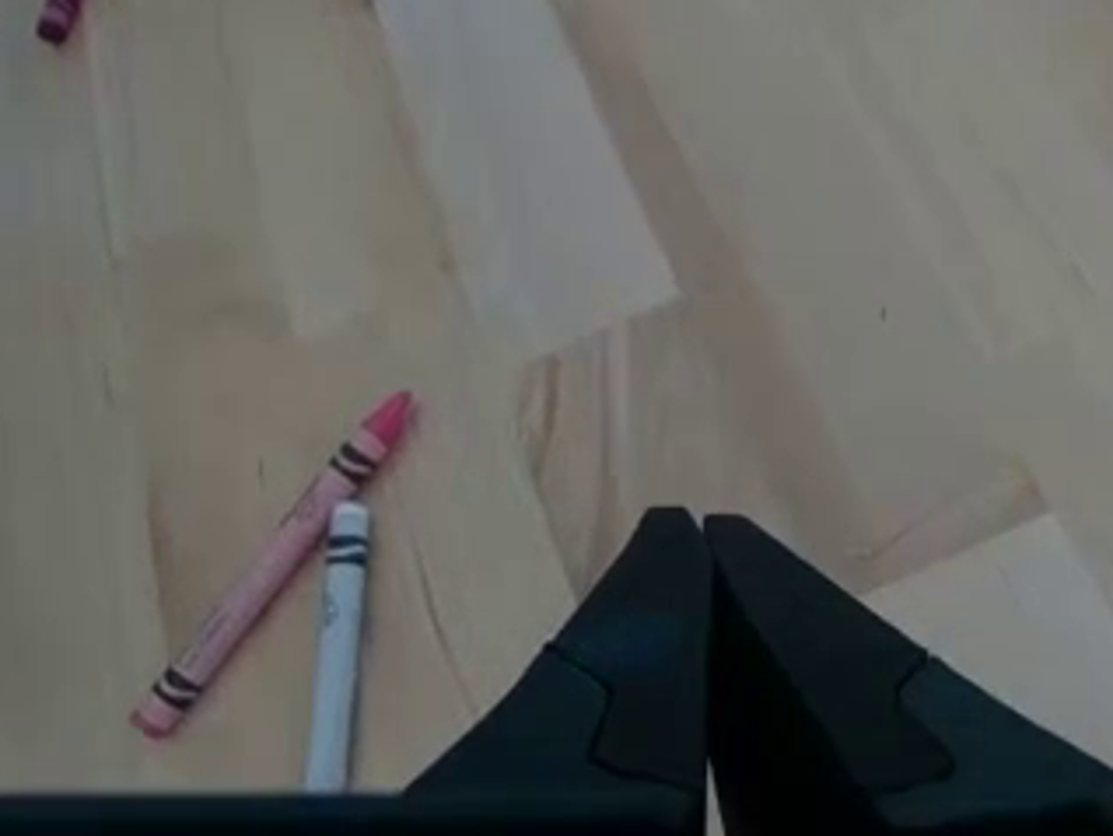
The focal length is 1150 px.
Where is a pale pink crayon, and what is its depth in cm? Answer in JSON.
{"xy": [362, 452], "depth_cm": 25.7}
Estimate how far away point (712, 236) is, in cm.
26.4
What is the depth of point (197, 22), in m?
0.35
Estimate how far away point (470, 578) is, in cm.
24.3
